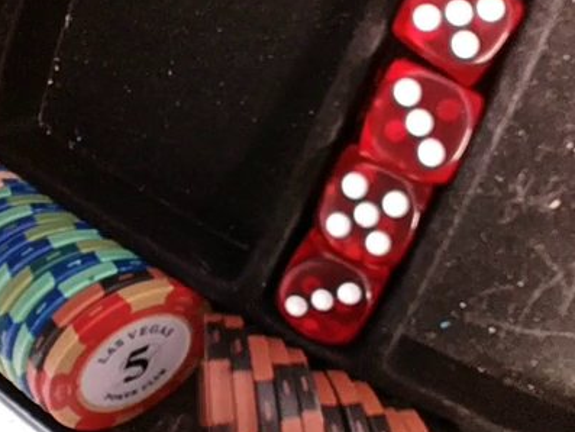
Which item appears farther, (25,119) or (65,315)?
(25,119)

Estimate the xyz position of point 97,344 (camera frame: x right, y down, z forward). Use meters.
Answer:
(-0.033, 0.023, 0.081)

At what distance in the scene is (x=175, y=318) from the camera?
0.301ft

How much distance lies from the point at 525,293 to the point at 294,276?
0.146ft

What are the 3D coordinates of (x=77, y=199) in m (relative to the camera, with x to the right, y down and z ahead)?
(-0.043, -0.003, 0.094)

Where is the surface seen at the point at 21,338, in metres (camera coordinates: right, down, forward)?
(-0.048, 0.022, 0.079)

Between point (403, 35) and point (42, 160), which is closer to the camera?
point (403, 35)

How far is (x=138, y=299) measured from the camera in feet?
0.274

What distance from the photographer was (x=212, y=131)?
0.097 m

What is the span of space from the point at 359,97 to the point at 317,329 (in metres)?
0.040

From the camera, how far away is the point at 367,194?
0.076m

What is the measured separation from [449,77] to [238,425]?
64 millimetres

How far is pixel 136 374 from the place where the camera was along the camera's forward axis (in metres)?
0.093

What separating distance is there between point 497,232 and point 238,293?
0.159 feet

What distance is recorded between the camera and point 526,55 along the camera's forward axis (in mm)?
68

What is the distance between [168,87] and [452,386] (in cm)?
8.1

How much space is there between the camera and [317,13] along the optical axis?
0.086 meters

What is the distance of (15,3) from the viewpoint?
8.9cm

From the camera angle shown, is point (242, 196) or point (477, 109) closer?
point (477, 109)

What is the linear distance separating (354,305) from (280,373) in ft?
0.056

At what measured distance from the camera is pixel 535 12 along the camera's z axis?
0.216ft
